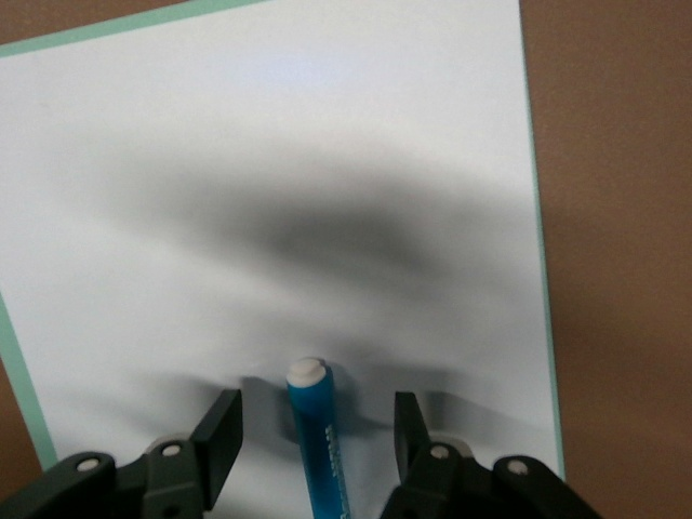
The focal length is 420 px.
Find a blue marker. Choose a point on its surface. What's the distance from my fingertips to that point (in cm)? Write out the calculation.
Where the fingertips would meet: at (320, 413), depth ≈ 16.4 cm
Blue marker: at (319, 439), depth ≈ 16.0 cm
Ahead = object depth − fingertip depth = 16.0 − 16.4 = -0.4 cm
Right of the fingertips ≈ 0.0 cm
Down from the fingertips ≈ 0.9 cm
Straight-line distance = √(ahead² + right² + down²) = √((-0.4)² + 0.0² + 0.9²) = 1.0 cm
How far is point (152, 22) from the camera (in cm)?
14.5
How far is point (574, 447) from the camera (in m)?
0.169
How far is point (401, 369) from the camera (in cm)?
16.5
